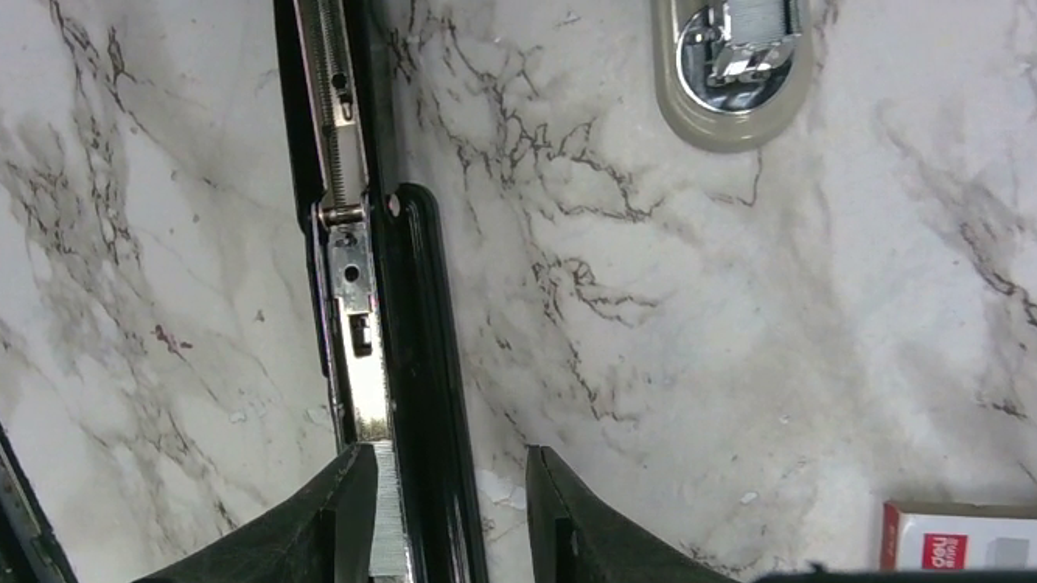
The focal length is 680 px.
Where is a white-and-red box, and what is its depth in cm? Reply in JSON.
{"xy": [938, 534], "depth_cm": 16.8}
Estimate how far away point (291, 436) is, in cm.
21.1
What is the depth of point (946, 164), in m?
0.166
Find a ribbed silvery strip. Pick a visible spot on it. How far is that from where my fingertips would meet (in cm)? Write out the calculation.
Where the fingertips would meet: pixel (454, 459), depth ≈ 14.9 cm
Ribbed silvery strip: pixel (389, 524), depth ≈ 17.7 cm
Ahead = object depth − fingertip depth = 17.7 − 14.9 = 2.8 cm
Right of the fingertips ≈ -1.8 cm
Down from the fingertips ≈ 2.1 cm
Total distance = √(ahead² + right² + down²) = √(2.8² + (-1.8)² + 2.1²) = 3.9 cm
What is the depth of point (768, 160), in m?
0.174
